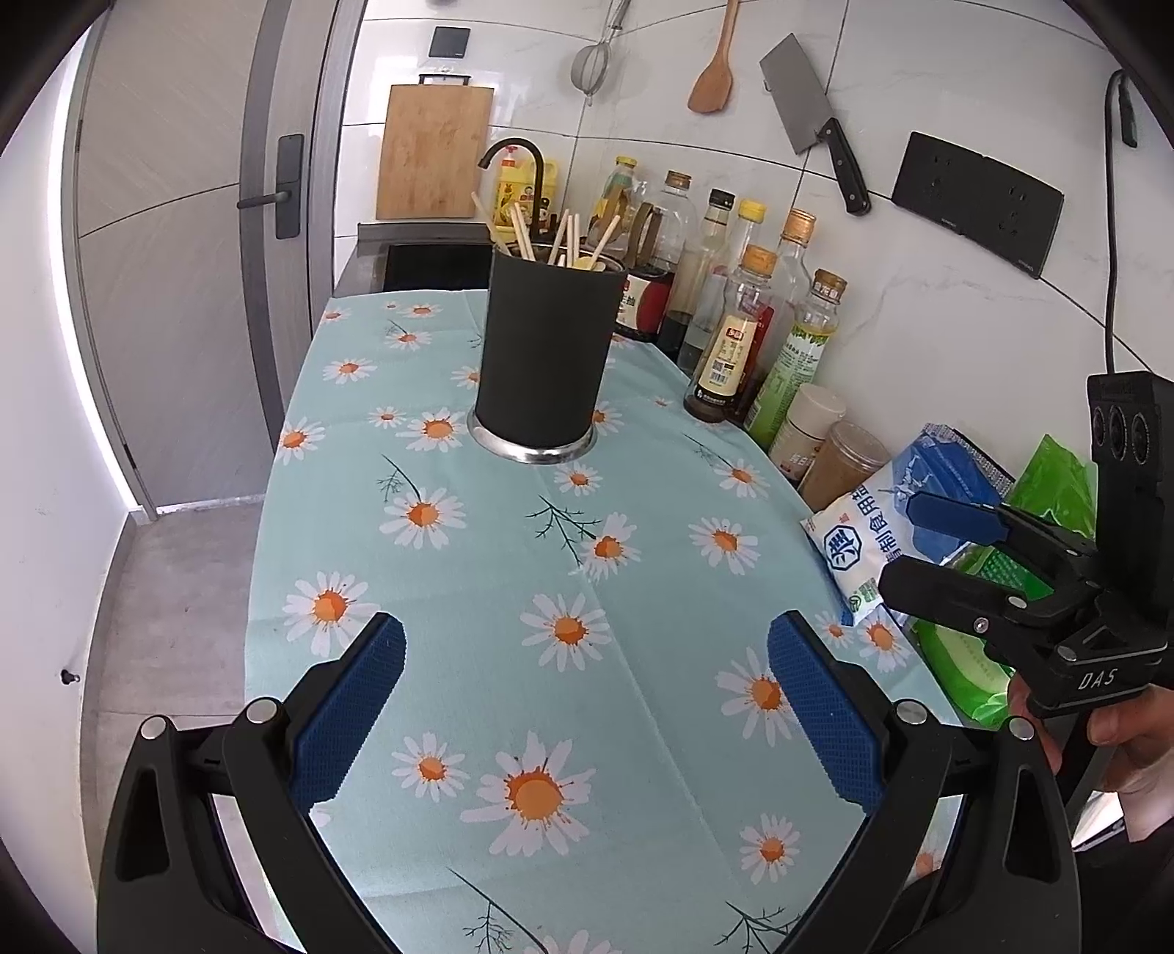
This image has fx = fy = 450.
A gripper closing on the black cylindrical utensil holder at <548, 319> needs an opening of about 9.8 centimetres.
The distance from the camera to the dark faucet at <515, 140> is 74.6 centimetres.
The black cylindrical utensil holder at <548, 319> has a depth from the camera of 30.8 centimetres.
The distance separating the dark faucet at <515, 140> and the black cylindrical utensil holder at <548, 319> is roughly 77.5 centimetres.
